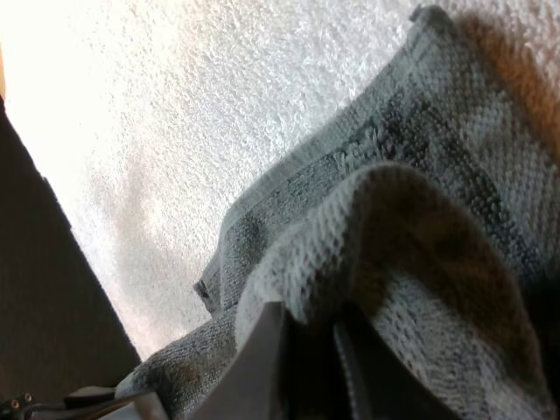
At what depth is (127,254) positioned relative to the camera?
0.554 meters

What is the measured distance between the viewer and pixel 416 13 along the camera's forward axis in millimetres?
158

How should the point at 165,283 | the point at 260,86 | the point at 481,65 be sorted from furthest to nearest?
the point at 165,283 → the point at 260,86 → the point at 481,65

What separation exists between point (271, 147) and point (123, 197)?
0.276 metres

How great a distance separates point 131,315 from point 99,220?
0.123m

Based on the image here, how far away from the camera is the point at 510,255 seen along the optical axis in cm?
15.6

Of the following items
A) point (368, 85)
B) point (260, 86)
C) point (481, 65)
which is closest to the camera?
point (481, 65)

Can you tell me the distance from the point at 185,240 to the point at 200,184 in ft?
0.250

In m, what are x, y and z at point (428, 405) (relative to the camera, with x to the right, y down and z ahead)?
(0.018, 0.024, 0.070)

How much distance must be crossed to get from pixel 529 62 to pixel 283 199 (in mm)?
130

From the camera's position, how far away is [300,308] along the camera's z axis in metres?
0.102

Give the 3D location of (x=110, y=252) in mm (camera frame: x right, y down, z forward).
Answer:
(-199, 39, 605)

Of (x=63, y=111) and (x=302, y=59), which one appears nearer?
(x=302, y=59)

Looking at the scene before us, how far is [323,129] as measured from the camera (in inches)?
8.34

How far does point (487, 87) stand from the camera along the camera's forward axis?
14.8 cm

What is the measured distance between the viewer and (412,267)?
0.144 meters

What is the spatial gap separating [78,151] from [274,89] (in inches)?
14.88

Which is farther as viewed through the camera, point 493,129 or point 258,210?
point 258,210

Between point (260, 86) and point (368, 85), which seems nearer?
point (368, 85)

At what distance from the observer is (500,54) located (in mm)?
142

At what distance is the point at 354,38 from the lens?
0.185 metres

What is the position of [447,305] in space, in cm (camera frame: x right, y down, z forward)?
(4.4, 2.4, 14.8)
